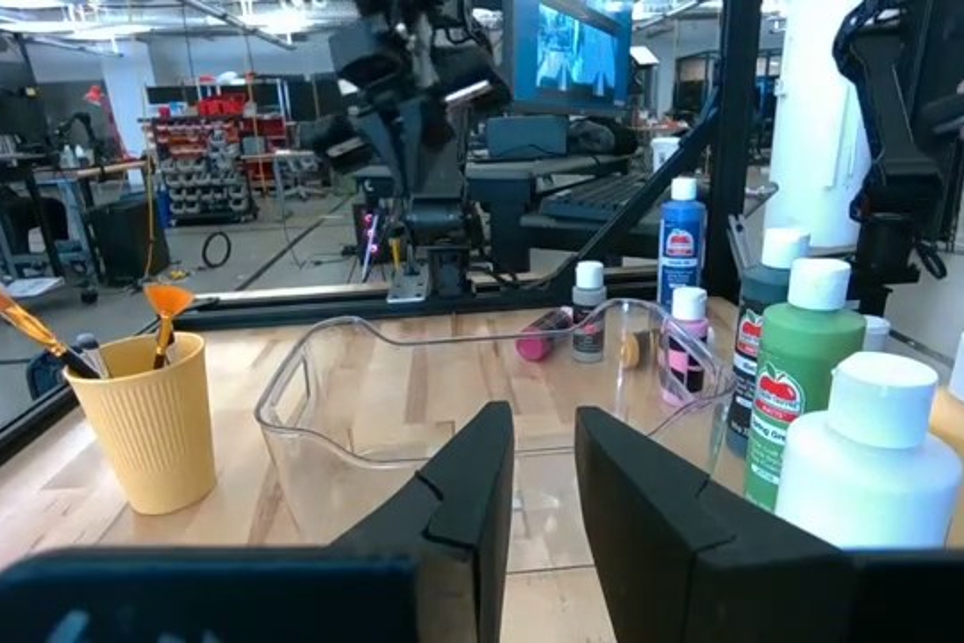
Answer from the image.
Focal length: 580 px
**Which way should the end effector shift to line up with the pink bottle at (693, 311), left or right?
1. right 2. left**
1.

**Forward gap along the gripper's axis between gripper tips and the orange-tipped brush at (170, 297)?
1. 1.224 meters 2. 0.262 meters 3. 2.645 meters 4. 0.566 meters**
2.

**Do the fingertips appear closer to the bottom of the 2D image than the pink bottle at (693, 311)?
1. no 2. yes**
2.

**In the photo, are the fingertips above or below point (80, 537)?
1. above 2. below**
1.

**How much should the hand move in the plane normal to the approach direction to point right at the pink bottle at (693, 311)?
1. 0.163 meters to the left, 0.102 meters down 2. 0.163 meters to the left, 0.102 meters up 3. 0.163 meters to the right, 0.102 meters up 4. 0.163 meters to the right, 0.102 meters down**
4.

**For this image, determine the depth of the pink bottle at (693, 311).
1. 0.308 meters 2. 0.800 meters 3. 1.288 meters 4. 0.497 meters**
4.

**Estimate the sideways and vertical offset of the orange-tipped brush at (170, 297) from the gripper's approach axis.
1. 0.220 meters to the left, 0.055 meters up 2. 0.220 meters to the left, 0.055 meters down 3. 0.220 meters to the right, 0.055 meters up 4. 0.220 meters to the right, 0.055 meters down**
2.

